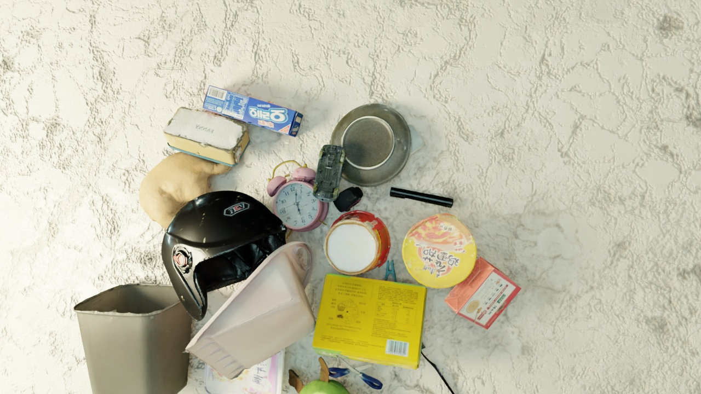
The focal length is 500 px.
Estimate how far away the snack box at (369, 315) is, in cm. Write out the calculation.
Edges: (317, 315), (422, 330)
Actual size ≈ 21.3 cm
Apparent size = √((422 − 317)² + (330 − 315)²) = 106 px
Depth = focal length × actual size / apparent size = 500 × 21.3 / 106 = 100.5 cm
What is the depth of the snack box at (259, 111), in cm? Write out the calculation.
Edges: (205, 96), (300, 125)
Actual size ≈ 21.4 cm
Apparent size = √((300 − 205)² + (125 − 96)²) = 99 px
Depth = focal length × actual size / apparent size = 500 × 21.4 / 99 = 108.1 cm
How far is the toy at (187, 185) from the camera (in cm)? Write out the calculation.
Edges: (154, 221), (220, 163)
Actual size ≈ 19.3 cm
Apparent size = √((220 − 154)² + (221 − 163)²) = 88 px
Depth = focal length × actual size / apparent size = 500 × 19.3 / 88 = 109.7 cm
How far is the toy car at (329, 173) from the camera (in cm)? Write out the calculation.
Edges: (334, 144), (324, 201)
Actual size ≈ 11.8 cm
Apparent size = √((334 − 324)² + (201 − 144)²) = 58 px
Depth = focal length × actual size / apparent size = 500 × 11.8 / 58 = 101.7 cm
